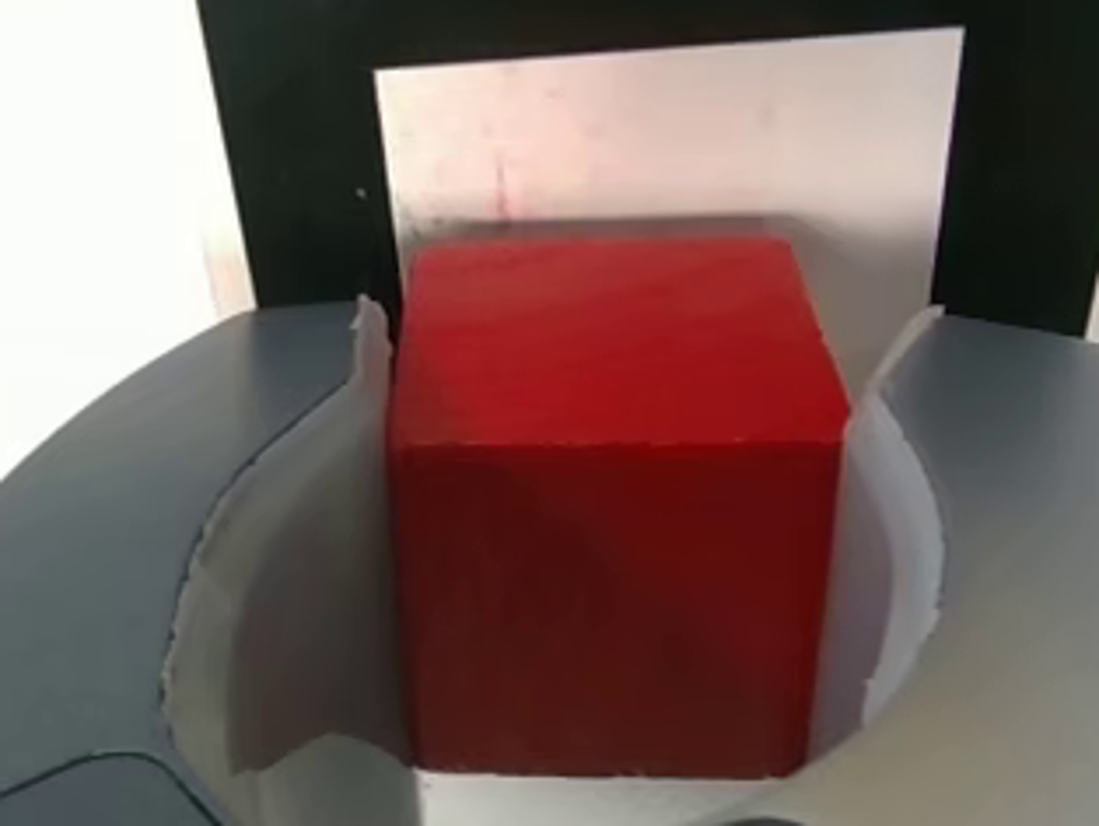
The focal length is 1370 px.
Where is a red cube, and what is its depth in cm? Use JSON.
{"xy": [614, 442], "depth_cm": 11.6}
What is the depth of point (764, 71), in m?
0.144
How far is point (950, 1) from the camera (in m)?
0.138
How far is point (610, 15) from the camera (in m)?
0.142
